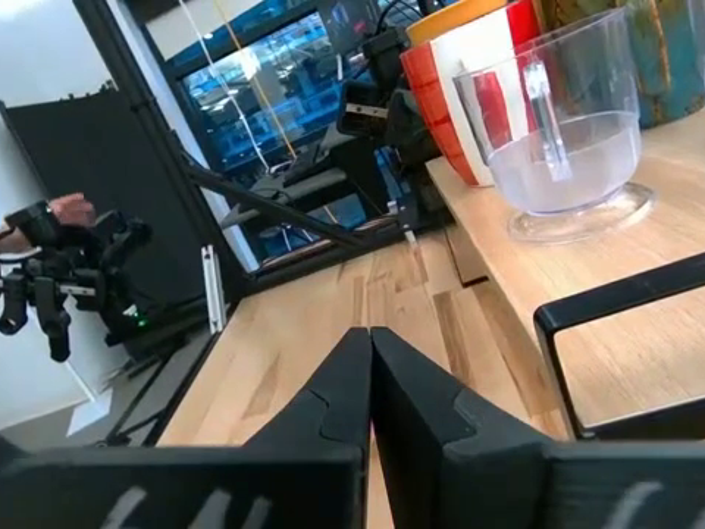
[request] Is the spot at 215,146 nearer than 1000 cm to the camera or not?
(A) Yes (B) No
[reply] (A)
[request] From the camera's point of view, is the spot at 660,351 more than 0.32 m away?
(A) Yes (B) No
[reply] (B)
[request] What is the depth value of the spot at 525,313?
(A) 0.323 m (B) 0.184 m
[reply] (B)
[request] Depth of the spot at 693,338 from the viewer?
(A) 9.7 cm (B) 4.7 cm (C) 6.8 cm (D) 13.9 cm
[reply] (D)
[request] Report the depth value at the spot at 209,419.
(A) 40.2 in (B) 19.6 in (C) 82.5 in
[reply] (B)
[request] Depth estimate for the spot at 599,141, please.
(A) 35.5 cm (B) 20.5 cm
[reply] (B)
